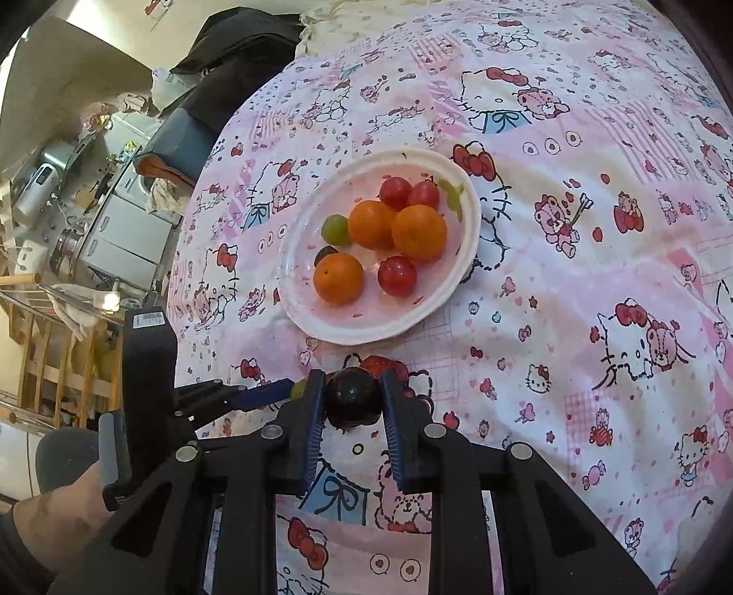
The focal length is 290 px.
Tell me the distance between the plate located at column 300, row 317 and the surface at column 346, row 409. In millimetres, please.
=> about 148 millimetres
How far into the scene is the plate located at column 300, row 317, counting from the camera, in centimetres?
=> about 24.4 centimetres
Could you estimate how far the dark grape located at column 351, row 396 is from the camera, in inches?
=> about 4.3 inches
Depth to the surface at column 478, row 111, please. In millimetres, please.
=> about 238 millimetres
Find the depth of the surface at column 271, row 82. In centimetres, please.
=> about 51.2 centimetres
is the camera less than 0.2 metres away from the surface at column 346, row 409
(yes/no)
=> yes
